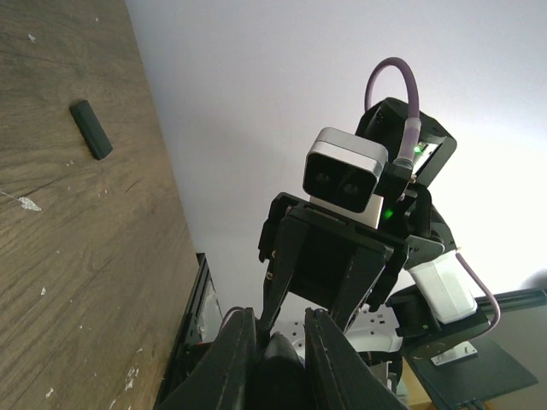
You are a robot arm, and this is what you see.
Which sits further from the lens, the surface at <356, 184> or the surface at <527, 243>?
The surface at <527, 243>.
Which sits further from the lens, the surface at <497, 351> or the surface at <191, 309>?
The surface at <497, 351>.
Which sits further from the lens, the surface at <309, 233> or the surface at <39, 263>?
The surface at <39, 263>.
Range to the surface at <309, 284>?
~0.247 meters.
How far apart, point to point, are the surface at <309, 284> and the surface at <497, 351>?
~0.874 meters.
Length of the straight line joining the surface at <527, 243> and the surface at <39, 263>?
~1.028 meters.
